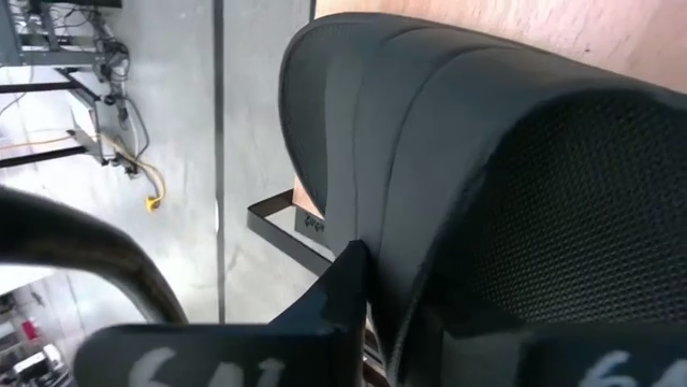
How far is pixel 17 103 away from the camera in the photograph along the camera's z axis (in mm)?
2846

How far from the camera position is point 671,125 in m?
0.075

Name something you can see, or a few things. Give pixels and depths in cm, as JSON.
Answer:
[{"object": "strap", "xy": [428, 140], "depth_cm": 7.8}]

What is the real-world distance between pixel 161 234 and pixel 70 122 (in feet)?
3.744

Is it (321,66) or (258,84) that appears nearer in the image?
(321,66)

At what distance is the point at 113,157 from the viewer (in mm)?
2671

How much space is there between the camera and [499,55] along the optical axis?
0.284 ft

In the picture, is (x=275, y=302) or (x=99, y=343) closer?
(x=99, y=343)

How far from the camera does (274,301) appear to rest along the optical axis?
2.107m

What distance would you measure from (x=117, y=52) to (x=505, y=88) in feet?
8.797

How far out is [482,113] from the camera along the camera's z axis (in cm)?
7.0

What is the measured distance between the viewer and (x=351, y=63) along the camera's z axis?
10.8 centimetres

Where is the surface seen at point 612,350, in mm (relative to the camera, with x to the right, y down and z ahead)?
(27, 16, 35)

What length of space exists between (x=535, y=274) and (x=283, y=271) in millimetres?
1934

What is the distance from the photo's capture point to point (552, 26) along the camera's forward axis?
0.103m

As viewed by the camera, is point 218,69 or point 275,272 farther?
point 275,272

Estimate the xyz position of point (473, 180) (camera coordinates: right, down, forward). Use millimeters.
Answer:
(25, -3, 68)

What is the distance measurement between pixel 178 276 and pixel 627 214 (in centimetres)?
315.4
